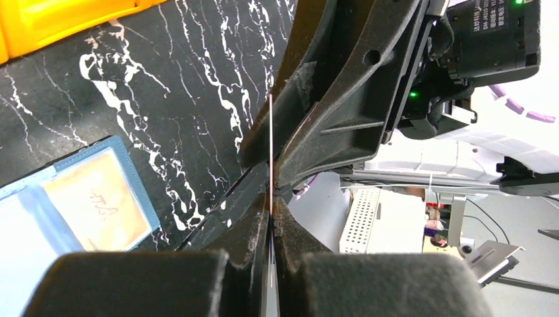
Question: What is the distance between the surface at x=360, y=148 and the surface at x=545, y=274, measured point to point?
Answer: 2699 millimetres or so.

Question: The surface at x=219, y=150 is how far from the surface at x=337, y=181?
Answer: Around 525 millimetres, point to point.

Question: What's the depth to the surface at x=360, y=148?
Answer: I'd say 179 millimetres.

